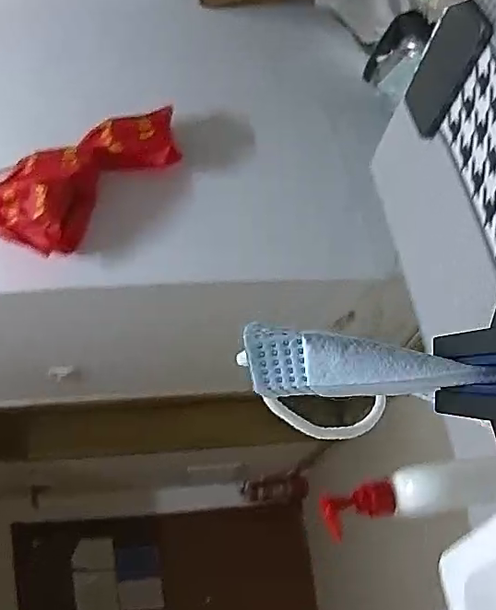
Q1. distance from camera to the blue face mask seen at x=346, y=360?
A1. 0.11 metres

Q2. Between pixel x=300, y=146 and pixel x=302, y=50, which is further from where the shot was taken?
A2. Pixel x=302, y=50

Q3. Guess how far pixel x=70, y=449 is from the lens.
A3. 2.72 metres

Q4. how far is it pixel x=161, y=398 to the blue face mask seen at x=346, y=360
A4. 2.16 metres

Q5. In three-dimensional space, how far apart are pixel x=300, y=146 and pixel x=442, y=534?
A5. 1.51 metres

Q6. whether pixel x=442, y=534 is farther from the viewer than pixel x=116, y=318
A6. Yep

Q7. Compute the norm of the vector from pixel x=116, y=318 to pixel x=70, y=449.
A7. 1.41 metres

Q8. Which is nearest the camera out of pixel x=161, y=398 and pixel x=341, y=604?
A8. Pixel x=161, y=398

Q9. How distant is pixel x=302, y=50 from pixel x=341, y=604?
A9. 2.97 metres

